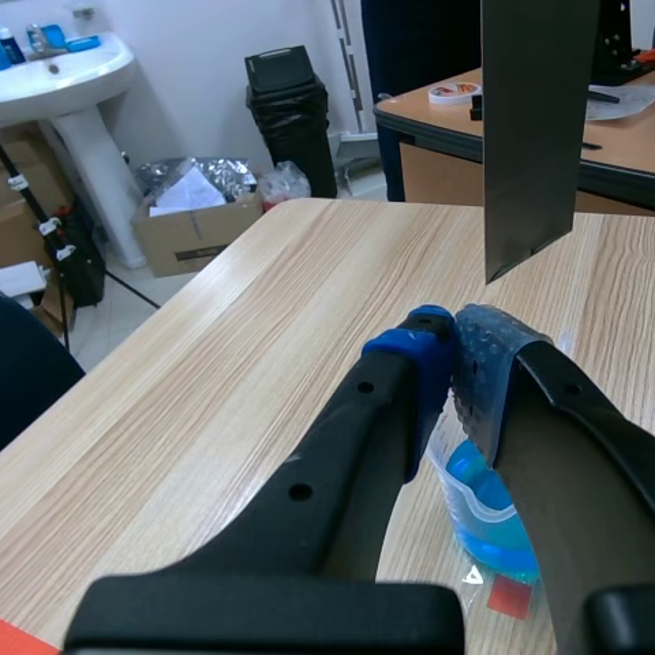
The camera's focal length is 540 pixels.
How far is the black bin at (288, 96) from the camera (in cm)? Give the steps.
Physical span ~ 27.9 cm
Edge pixels: (258, 127), (327, 120)
Apparent span = sqrt((327 - 258)**2 + (127 - 120)**2) = 69 px
Depth = focal length * physical span / apparent span = 540 * 27.9 / 69 = 218.3 cm
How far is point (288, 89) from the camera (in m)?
2.10
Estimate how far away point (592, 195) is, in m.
0.64
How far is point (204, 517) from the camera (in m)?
0.34
